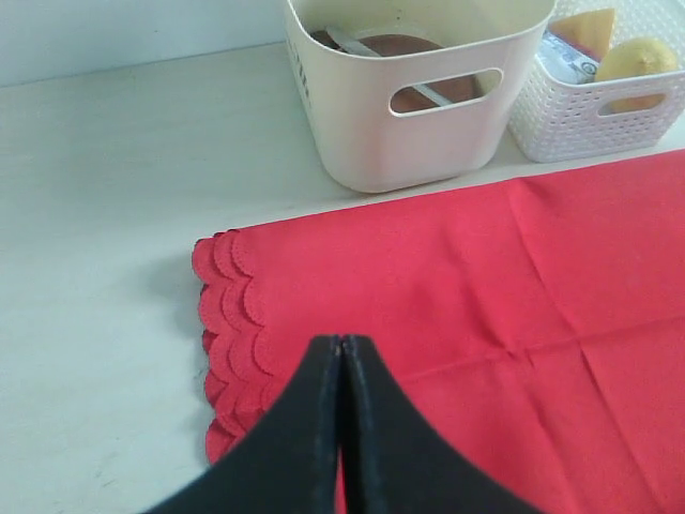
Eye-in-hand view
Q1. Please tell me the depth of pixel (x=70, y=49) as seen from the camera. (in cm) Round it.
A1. 52

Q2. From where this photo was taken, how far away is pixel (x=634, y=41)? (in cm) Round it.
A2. 42

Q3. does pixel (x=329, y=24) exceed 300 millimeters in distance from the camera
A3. Yes

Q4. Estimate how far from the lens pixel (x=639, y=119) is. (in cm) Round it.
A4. 43

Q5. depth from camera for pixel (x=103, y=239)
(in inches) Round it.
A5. 17

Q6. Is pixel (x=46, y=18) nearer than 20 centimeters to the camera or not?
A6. No

